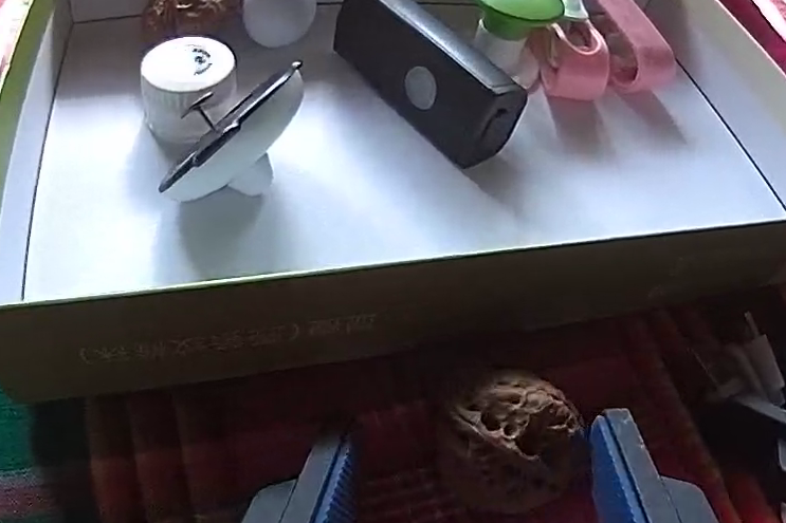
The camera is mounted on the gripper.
If a portrait-mode effect kept the foreground crisp and blurred the background, which of the white ball or the wrinkled brown walnut would end up sharper? -> The wrinkled brown walnut
If the wrist rolled 180 degrees so the camera is upside down, would the wrinkled brown walnut show up to the right or left of the white ball? -> Left
If the white ball and the wrinkled brown walnut were packed in a box in reverse order from how the photo shows them, which side would the white ball be on, right or left? -> Right
